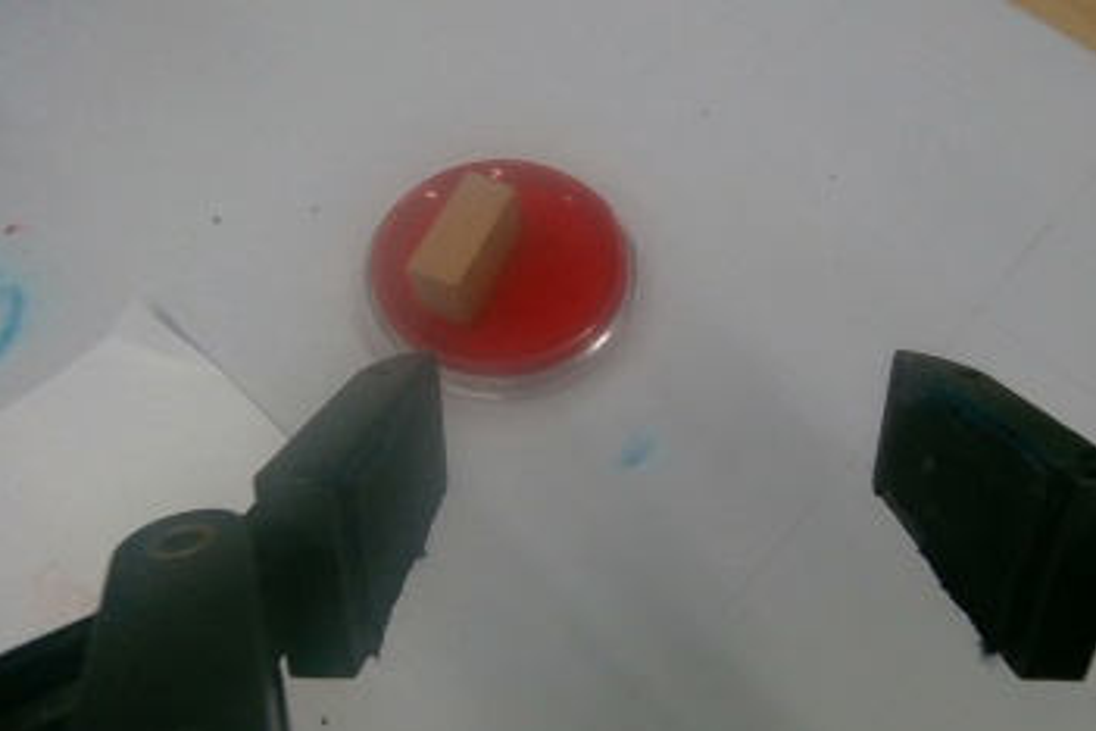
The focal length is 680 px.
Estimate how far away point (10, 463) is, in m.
0.181
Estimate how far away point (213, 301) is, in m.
0.206
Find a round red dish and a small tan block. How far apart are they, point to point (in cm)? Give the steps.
Round red dish: at (548, 323), depth ~ 19.4 cm
Small tan block: at (463, 251), depth ~ 17.5 cm
Difference in the image plane ~ 2.6 cm
Depth difference = 19.4 - 17.5 = 1.9 cm
Straight-line distance = sqrt(difference in the image plane**2 + depth difference**2) = sqrt(2.6**2 + 1.9**2) = 3.2 cm
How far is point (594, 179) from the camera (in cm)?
23.6
